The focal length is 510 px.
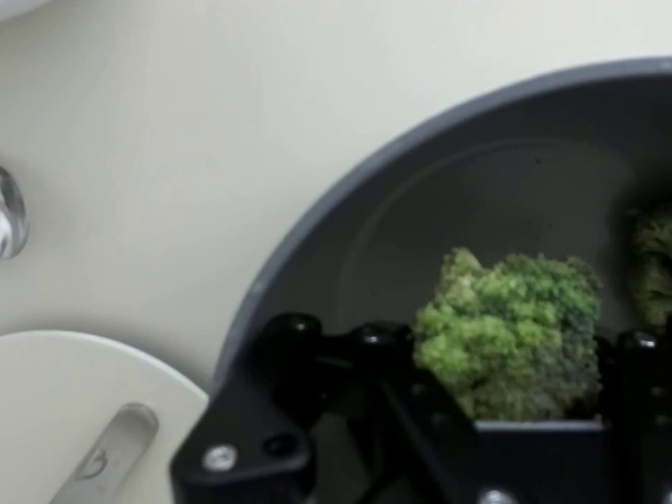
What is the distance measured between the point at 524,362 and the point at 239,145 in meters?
0.156

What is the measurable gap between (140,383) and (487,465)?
209 millimetres

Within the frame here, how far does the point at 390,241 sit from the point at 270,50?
0.093m

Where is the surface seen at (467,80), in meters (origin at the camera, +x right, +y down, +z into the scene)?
(0.054, -0.070, 0.208)

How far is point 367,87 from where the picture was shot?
0.214 metres

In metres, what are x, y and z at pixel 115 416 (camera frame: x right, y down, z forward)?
(-0.105, 0.079, 0.253)

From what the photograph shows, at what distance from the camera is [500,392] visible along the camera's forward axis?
118 millimetres

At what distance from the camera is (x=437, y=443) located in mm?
81

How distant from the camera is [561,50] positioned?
0.201 m

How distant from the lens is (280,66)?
216 mm

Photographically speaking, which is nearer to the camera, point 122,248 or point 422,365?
point 422,365

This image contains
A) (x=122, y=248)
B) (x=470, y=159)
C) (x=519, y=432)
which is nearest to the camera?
(x=519, y=432)

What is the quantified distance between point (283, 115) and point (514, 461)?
0.570ft

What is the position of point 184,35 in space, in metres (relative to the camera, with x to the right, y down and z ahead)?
(-0.063, -0.090, 0.218)

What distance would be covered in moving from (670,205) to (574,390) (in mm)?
119

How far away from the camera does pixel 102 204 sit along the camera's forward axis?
0.241 meters

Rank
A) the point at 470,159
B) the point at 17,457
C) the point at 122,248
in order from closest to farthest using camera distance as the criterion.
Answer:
the point at 470,159 < the point at 122,248 < the point at 17,457

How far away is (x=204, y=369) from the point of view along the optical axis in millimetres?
256

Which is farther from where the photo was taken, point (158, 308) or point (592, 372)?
point (158, 308)

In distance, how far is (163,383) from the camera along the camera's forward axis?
0.245 m

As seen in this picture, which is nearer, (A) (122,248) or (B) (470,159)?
(B) (470,159)

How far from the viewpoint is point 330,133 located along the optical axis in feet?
0.722

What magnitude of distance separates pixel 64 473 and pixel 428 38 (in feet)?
0.890
